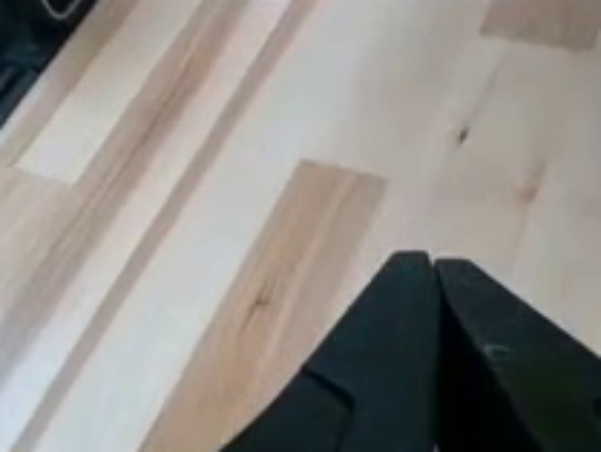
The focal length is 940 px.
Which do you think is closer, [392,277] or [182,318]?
[392,277]

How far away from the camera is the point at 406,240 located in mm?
322

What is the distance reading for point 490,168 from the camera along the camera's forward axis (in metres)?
0.327

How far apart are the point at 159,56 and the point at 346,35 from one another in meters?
0.085

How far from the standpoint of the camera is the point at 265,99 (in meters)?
0.376

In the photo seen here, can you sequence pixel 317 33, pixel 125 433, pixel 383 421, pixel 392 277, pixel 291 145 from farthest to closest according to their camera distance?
pixel 317 33, pixel 291 145, pixel 125 433, pixel 392 277, pixel 383 421

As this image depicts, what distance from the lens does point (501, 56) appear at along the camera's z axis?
13.92 inches

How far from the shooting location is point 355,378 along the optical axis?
0.243 ft

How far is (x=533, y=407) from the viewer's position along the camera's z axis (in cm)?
6.9

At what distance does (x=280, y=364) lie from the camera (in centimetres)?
31.0

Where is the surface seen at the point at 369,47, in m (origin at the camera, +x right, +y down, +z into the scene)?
(0.028, -0.073, 0.375)

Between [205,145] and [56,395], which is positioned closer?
[56,395]

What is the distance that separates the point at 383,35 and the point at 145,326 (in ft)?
0.489

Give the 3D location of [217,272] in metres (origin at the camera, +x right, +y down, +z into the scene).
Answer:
(-0.029, 0.016, 0.337)

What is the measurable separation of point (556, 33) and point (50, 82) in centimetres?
22.0

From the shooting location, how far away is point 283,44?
1.280 feet

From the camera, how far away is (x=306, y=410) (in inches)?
2.73

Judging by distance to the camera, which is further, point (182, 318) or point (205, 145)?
point (205, 145)

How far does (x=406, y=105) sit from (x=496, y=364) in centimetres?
28.4

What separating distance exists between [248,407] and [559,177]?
129 millimetres

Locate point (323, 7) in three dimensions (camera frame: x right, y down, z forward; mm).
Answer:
(10, -94, 396)

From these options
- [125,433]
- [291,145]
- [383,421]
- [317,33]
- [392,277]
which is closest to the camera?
[383,421]

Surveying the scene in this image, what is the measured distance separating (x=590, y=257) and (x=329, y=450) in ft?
0.826
